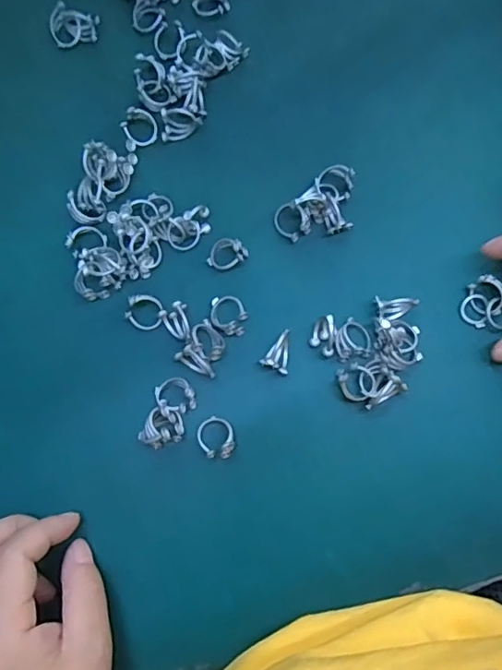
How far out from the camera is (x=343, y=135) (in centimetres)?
34.3

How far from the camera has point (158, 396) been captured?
0.995 ft

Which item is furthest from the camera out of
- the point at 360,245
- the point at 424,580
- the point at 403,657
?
the point at 360,245

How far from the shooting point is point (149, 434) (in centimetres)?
29.5

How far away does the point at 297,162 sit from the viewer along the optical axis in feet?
1.116

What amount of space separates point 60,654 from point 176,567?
7.1 cm

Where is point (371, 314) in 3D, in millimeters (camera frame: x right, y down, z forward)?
(73, -13, 317)

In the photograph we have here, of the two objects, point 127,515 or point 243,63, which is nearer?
point 127,515

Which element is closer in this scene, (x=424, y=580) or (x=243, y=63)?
(x=424, y=580)

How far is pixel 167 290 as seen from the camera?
0.317 metres

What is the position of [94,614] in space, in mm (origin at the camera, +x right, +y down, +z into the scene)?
(-78, 139, 260)

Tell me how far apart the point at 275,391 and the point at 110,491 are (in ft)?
0.365

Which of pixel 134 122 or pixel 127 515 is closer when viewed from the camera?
pixel 127 515

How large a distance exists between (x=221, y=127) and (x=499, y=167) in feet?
0.609

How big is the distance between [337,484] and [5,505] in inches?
7.43

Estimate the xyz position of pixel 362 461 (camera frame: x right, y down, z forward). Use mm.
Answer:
(65, 74, 304)

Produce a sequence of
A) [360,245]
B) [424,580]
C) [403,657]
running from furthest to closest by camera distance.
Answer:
[360,245], [424,580], [403,657]

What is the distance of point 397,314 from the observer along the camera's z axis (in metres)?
0.314

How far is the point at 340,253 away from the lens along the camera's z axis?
32.5cm

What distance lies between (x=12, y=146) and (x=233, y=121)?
14.5 cm

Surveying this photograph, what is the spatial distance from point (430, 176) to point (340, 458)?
0.190 metres

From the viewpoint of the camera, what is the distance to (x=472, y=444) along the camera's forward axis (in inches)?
12.04

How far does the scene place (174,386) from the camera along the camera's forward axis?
30.6cm
